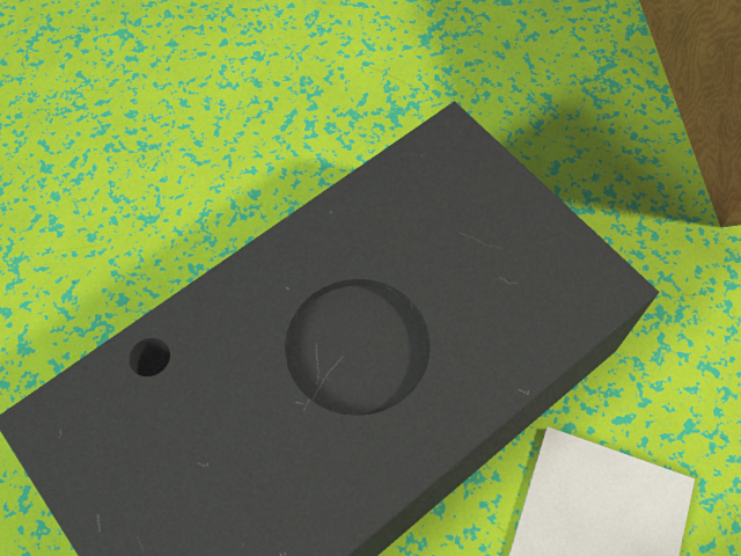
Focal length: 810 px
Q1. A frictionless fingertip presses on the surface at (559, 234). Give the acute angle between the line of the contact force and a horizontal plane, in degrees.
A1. 90

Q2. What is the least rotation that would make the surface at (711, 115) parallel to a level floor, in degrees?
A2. 90

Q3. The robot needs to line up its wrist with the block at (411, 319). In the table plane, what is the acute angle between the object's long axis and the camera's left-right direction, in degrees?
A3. 39

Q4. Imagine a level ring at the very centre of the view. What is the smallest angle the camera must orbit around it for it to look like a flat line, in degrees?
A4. 64

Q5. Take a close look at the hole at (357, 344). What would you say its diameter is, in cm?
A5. 4

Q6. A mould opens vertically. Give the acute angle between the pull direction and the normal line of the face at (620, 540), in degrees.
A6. 0

